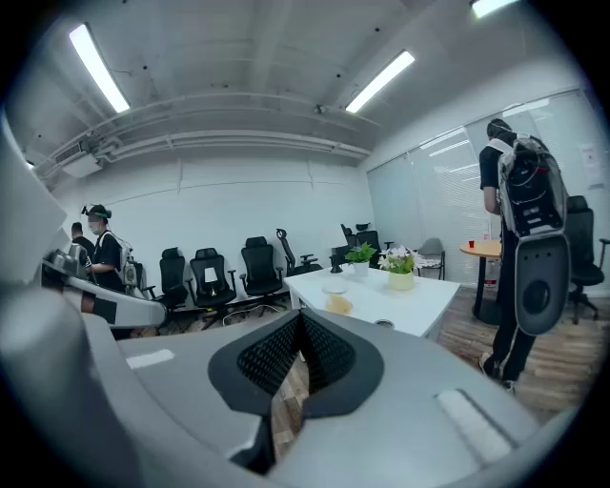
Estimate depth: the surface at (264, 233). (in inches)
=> 94.1 inches or so.
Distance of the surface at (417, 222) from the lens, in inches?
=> Somewhere near 83.8 inches.
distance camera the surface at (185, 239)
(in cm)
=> Somewhere near 190.9 centimetres.
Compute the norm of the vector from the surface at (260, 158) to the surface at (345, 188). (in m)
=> Roughly 1.893 metres in a straight line.
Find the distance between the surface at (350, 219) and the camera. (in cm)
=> Somewhere near 304.4 centimetres.
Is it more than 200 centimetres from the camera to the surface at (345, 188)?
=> yes
